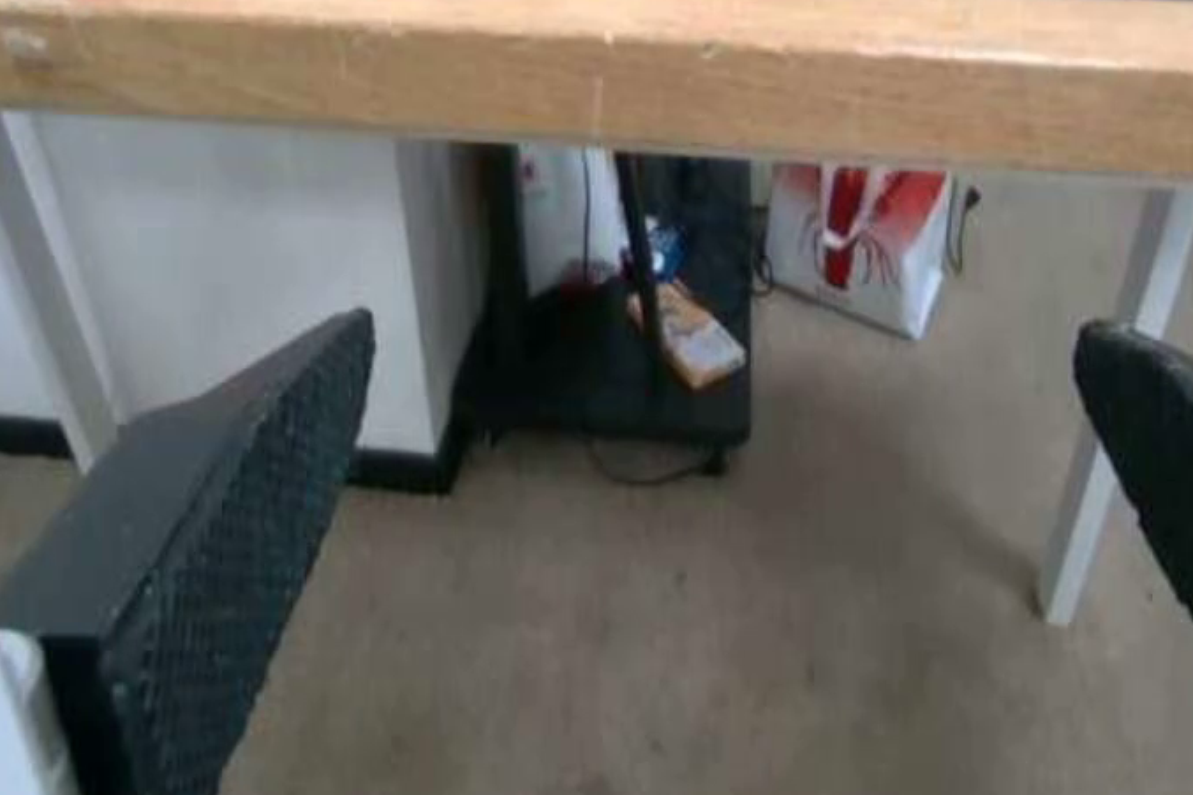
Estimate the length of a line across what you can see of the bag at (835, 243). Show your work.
True size ≈ 29.2 cm
Opposite edges: (767, 235), (942, 257)
Size in pixels = √((942 - 767)² + (257 - 235)²) = 176 px
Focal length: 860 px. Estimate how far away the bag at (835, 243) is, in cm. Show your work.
Distance = focal length × true size / size in pixels = 860 × 29.2 / 176 = 142.7 cm
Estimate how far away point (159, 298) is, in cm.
107.7
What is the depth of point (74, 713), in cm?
6.5
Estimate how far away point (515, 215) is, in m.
1.129
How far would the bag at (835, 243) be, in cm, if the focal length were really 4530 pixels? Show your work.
Distance = focal length × true size / size in pixels = 4530 × 29.2 / 176 = 751.6 cm
